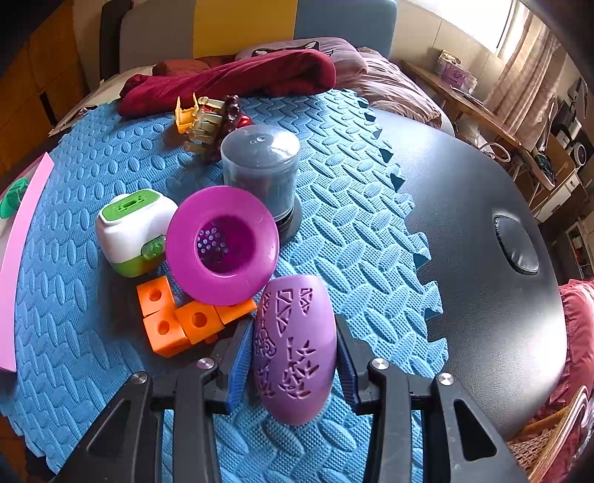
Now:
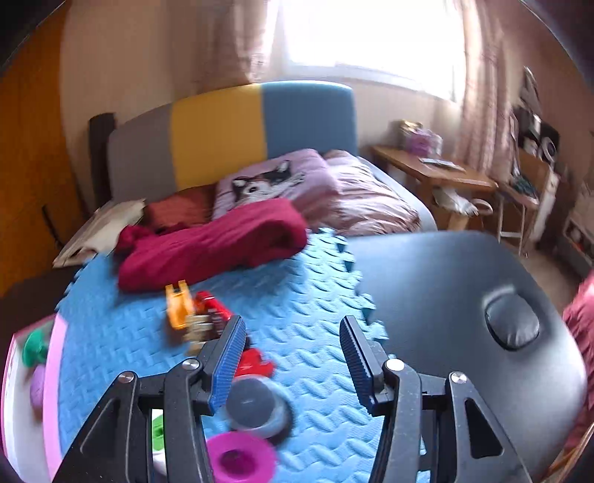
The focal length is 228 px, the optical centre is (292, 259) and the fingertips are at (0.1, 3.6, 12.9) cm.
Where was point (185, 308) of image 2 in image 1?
[193, 116]
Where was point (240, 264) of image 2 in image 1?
[258, 89]
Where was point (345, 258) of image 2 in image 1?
[368, 112]
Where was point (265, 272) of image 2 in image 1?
[283, 101]
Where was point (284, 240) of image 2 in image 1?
[310, 74]
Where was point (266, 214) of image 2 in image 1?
[296, 51]
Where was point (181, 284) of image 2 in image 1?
[192, 96]
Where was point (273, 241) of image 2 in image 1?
[299, 71]
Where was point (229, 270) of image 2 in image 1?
[245, 96]
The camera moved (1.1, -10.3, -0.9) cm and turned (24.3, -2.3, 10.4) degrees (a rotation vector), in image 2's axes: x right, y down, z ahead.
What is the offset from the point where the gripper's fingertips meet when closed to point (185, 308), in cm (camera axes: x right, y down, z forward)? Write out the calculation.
Match in image 1: (193, 116)
Lens distortion: too large to triangulate
Depth ≈ 24.7 cm
Right of the camera ≈ -12.8 cm
Down from the camera ≈ 5.9 cm
From the fingertips = (right, down, depth) − fingertips = (-12.8, 5.9, 24.7) − (0.1, 3.6, 12.9) = (-12.9, 2.3, 11.8) cm
If I closed now, would that point be between the fingertips? no
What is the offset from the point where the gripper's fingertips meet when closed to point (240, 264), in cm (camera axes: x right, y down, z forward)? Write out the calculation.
Match in image 1: (258, 89)
Lens distortion: too large to triangulate
Depth ≈ 32.2 cm
Right of the camera = (x − centre x) × depth / focal length = (240 − 292) × 32.2 / 228 = -7.3 cm
Down from the camera = (y − centre y) × depth / focal length = (264 − 259) × 32.2 / 228 = 0.7 cm
From the fingertips = (right, down, depth) − fingertips = (-7.3, 0.7, 32.2) − (0.1, 3.6, 12.9) = (-7.4, -2.9, 19.3) cm
If I closed now, would that point be between the fingertips? no
